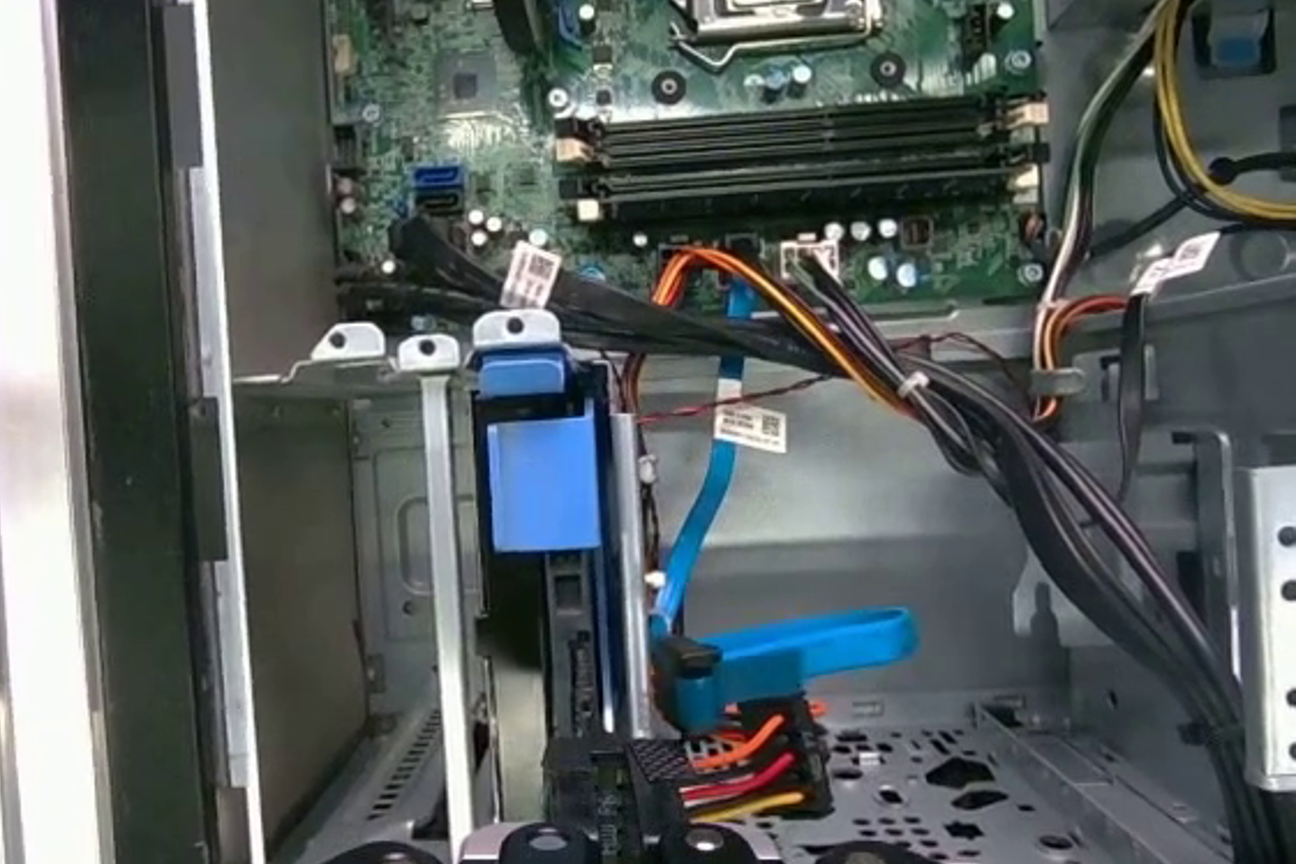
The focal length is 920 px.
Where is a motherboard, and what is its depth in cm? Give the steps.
Pixel: (606, 63)
Opposite edges: (333, 83), (1038, 83)
Size in pixels = 1038 − 333 = 705 px
Actual size ≈ 24.5 cm
Depth = focal length × actual size / size in pixels = 920 × 24.5 / 705 = 32.0 cm
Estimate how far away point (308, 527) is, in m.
0.286
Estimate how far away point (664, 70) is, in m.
0.320
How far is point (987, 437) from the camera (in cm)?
25.5
